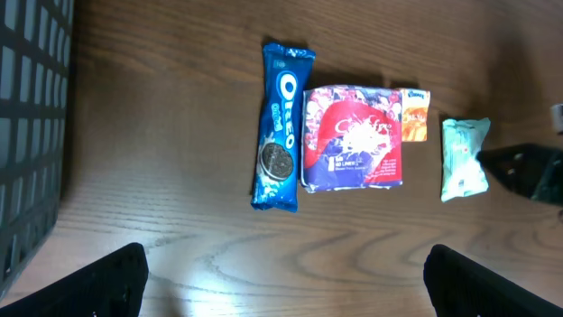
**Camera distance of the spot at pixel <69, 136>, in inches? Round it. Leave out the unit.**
12

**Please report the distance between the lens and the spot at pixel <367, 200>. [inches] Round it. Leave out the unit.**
17

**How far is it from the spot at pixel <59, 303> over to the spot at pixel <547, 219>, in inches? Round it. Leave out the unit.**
30

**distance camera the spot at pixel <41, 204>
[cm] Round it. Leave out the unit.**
24

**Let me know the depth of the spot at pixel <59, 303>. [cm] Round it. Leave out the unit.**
6

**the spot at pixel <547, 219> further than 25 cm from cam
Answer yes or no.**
yes

